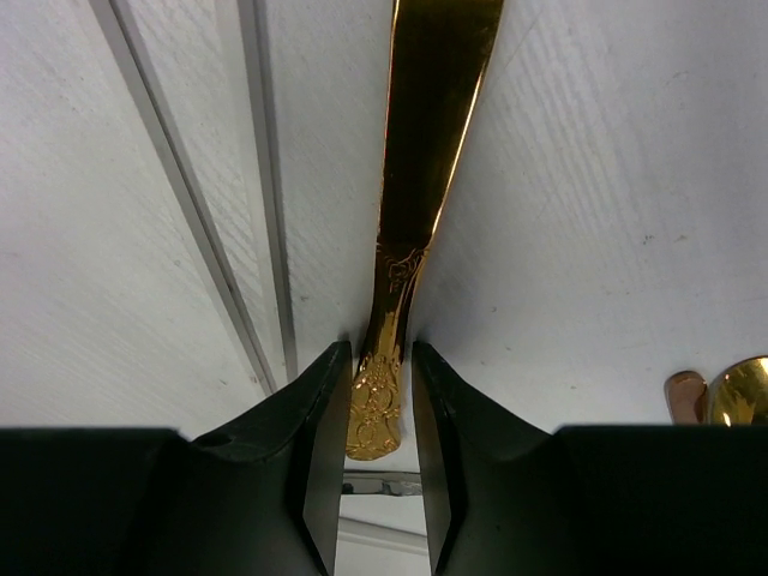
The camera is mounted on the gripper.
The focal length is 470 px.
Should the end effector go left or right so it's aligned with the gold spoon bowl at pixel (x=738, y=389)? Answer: Right
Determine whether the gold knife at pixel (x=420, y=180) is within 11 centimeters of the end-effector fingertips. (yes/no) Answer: Yes
